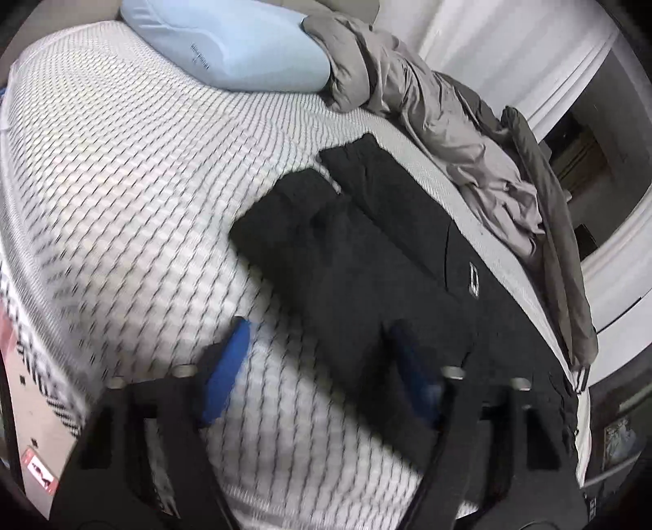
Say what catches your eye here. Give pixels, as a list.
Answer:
- pale blue pillow (228, 45)
- black fleece pants (367, 261)

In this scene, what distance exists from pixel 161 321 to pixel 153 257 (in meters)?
0.039

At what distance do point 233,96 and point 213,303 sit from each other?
0.942 ft

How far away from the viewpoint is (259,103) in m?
0.314

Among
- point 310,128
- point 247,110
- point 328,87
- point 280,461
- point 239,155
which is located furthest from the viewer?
point 328,87

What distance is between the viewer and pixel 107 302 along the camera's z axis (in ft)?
0.313

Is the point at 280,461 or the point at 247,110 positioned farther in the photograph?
the point at 247,110

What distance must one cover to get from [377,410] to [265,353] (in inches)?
2.80

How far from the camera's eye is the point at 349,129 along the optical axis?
0.454m

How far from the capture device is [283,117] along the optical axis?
0.321 m

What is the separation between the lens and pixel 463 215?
20.82 inches

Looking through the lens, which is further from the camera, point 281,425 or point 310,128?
point 310,128

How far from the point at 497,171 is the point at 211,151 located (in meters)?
0.717

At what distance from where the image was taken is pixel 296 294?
0.129 m

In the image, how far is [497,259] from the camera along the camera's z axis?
0.506 m

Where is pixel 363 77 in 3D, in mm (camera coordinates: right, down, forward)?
(104, -418, 464)

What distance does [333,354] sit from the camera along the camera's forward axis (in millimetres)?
120

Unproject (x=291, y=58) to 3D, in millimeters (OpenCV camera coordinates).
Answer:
(-46, -342, 325)
